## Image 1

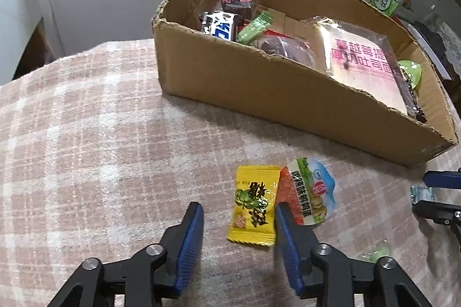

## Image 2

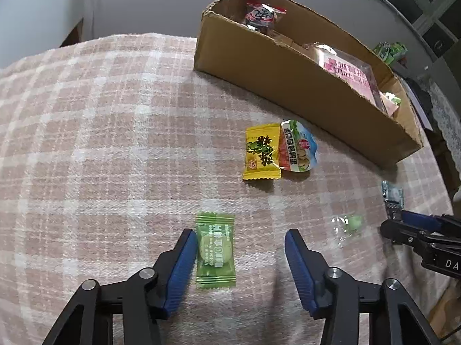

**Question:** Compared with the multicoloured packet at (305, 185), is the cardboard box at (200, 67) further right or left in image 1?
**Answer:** left

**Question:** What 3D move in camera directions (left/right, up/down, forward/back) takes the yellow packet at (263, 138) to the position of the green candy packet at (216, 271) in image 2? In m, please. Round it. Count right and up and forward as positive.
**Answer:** (-0.03, -0.09, -0.04)

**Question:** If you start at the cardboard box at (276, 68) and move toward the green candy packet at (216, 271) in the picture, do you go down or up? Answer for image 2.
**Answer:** down

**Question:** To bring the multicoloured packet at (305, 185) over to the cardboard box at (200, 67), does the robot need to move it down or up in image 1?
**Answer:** up

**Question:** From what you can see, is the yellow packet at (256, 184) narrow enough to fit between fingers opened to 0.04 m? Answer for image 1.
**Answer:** yes

